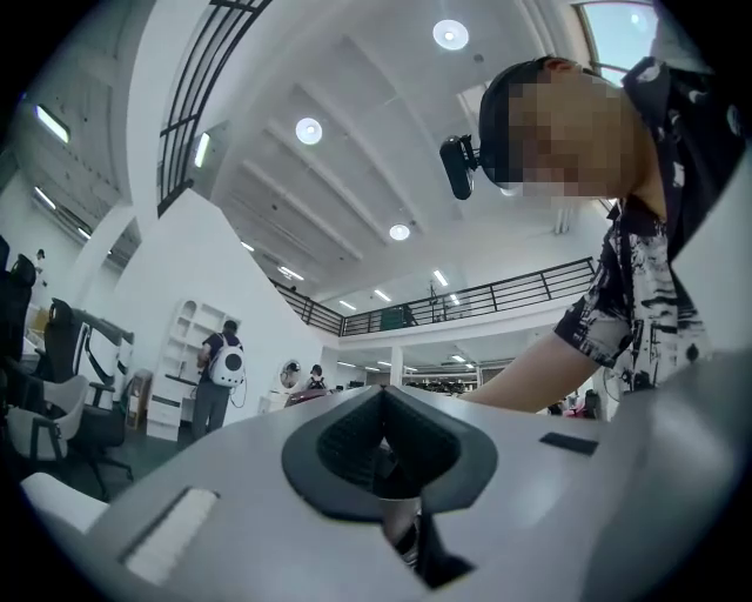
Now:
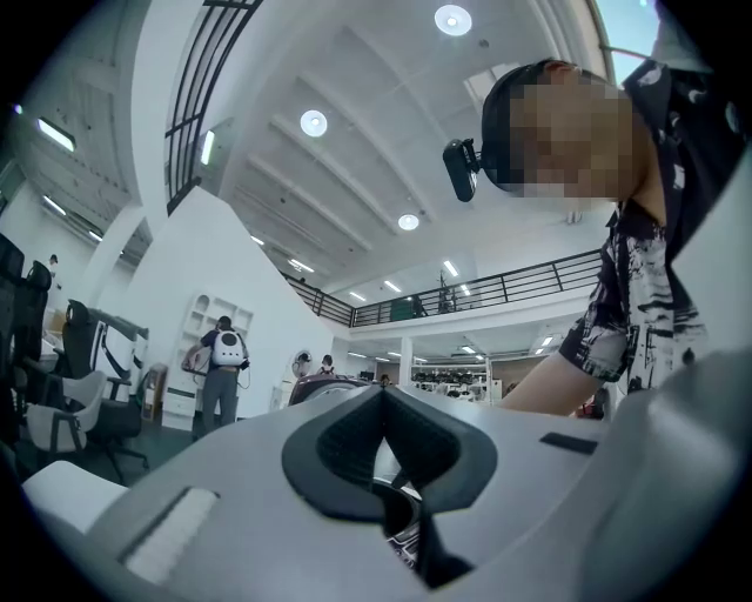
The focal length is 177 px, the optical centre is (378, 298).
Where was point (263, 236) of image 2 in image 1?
[254, 243]
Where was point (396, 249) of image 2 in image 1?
[387, 259]
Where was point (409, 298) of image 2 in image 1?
[399, 307]
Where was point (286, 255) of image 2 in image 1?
[276, 263]
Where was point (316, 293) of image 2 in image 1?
[306, 301]
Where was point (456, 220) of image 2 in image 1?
[446, 231]
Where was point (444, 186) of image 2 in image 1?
[435, 196]
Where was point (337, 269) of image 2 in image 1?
[328, 278]
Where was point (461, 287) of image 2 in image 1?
[451, 296]
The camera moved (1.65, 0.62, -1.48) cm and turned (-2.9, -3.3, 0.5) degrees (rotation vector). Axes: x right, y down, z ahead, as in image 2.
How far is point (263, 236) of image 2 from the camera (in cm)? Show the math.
Match in image 1: (254, 243)
Lens distortion: too large to triangulate
Estimated depth ≈ 662.0 cm
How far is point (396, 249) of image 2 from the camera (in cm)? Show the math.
Match in image 1: (387, 259)
Lens distortion: small
Corrected for the turn = (387, 259) rotated by (2.9, 3.3, -0.5) degrees = (397, 249)
Disparity in x = 397 - 396 = 1 px, too small to triangulate
Estimated depth ≈ 672.7 cm
